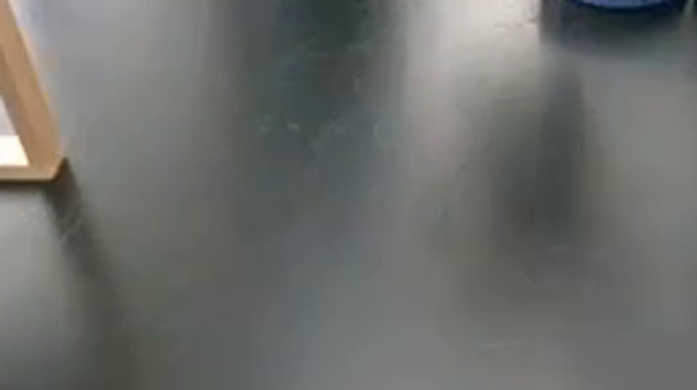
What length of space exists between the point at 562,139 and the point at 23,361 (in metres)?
0.249

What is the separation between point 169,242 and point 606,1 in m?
0.267

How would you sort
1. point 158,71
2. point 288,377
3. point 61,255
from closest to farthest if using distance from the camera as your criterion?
point 288,377
point 61,255
point 158,71

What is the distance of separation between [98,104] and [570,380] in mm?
271

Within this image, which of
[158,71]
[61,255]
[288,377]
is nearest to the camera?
[288,377]

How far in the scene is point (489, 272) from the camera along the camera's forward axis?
0.346m

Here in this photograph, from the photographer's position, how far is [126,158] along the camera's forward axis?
0.415 meters

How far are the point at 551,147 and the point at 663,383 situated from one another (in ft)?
0.439

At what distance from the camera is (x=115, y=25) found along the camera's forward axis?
1.644ft

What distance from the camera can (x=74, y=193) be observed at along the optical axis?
0.398m

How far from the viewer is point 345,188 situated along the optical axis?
38.9 centimetres

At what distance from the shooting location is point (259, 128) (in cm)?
42.4

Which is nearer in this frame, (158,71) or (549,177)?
(549,177)

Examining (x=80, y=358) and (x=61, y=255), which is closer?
(x=80, y=358)

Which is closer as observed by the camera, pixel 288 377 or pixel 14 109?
pixel 288 377

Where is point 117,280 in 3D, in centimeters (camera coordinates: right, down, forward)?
(-9.3, 3.5, 35.6)

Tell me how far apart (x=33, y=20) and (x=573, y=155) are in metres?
0.310

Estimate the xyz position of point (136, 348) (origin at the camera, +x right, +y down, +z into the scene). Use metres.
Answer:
(-0.080, 0.058, 0.329)

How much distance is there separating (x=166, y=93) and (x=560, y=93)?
0.193 m

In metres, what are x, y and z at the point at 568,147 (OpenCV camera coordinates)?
(0.099, -0.020, 0.400)

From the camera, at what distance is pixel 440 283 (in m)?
0.343

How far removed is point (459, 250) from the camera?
14.00 inches

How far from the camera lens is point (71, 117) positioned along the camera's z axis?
44.1cm
